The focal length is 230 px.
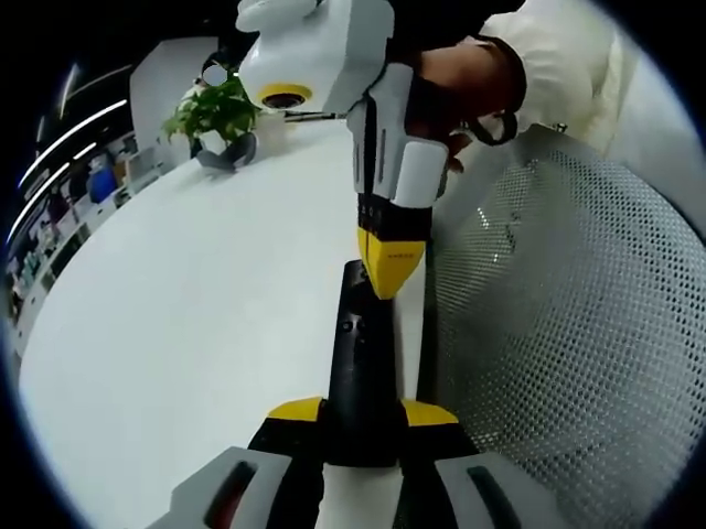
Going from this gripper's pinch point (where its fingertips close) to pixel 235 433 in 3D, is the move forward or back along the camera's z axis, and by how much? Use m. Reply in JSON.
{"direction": "back", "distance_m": 0.020}

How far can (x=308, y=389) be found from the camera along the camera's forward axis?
5.12 inches

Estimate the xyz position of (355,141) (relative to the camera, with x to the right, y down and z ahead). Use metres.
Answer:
(-0.006, -0.089, 0.127)

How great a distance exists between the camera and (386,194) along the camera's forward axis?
9.6 centimetres

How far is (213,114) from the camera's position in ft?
1.282

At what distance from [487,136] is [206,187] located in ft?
1.766

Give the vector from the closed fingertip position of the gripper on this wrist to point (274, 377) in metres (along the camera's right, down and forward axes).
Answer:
(-0.056, 0.010, 0.010)

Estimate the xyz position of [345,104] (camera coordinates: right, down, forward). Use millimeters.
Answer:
(-11, -103, 104)

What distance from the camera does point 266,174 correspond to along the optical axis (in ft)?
1.360

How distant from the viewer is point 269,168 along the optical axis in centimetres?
45.0

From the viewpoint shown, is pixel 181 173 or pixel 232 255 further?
pixel 181 173

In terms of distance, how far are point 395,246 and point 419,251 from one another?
0.014 metres

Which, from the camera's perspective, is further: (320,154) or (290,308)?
(320,154)

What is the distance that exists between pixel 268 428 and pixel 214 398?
0.081 meters

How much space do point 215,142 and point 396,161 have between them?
2.230 feet

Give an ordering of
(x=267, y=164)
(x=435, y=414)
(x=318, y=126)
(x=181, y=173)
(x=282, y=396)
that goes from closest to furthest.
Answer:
(x=435, y=414), (x=282, y=396), (x=267, y=164), (x=181, y=173), (x=318, y=126)

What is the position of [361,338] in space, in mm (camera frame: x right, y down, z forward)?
(-2, 32, 132)

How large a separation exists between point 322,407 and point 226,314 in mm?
126

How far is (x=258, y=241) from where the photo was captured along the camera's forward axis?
24.0 cm

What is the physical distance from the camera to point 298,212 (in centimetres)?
28.5

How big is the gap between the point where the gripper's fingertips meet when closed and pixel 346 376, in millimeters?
14

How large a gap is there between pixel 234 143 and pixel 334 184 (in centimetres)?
39.9

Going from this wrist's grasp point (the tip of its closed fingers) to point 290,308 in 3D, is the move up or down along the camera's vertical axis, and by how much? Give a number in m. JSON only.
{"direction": "up", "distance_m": 0.031}

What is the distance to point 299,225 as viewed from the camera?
261 millimetres

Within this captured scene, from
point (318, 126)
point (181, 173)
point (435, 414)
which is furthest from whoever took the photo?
point (318, 126)

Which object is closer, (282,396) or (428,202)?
(428,202)

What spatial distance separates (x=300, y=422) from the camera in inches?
3.09
